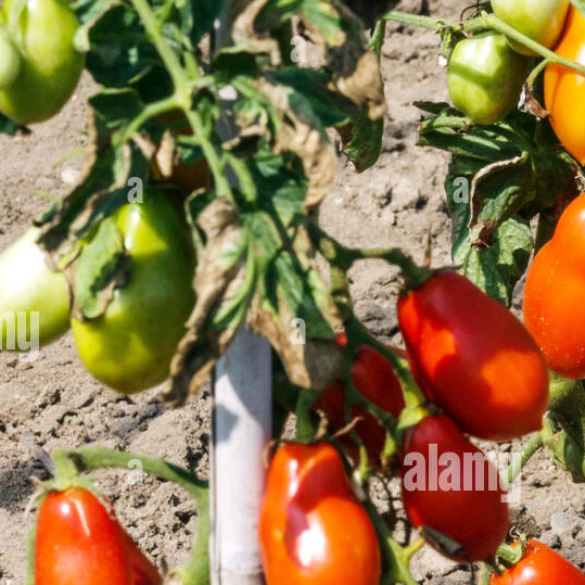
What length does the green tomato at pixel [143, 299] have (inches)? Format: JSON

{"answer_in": 2.8}

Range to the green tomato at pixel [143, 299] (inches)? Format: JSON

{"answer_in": 33.9}

